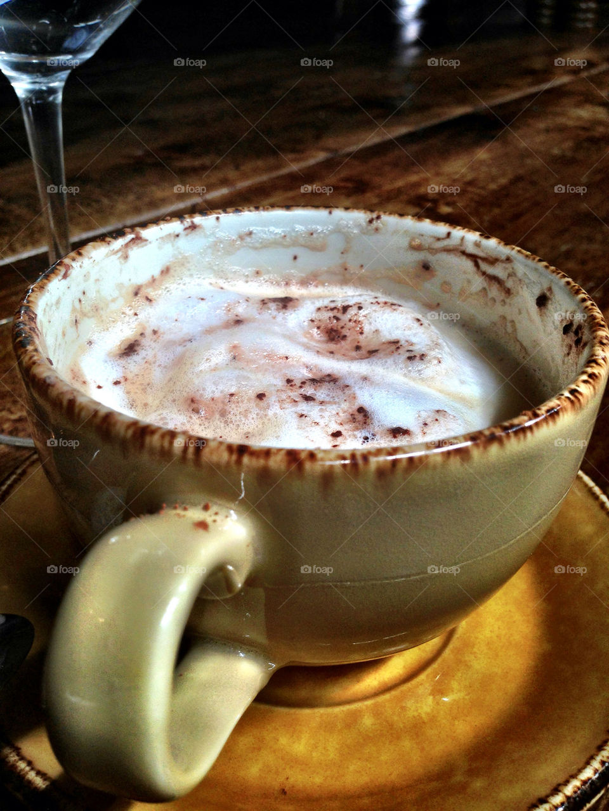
**Kindly provide the distance between the cup handle at (139, 657) and the coffee drink at (289, 363). Answer in m.**
That's roughly 0.084 metres.

**Which of these is closer to the viewer: the coffee drink or the glass stem?**
That would be the coffee drink.

**distance camera the cup handle
Answer in m.**
Approximately 0.166 metres.

**distance from camera to point (7, 680)? Answer in m.**
Close to 0.206 metres.

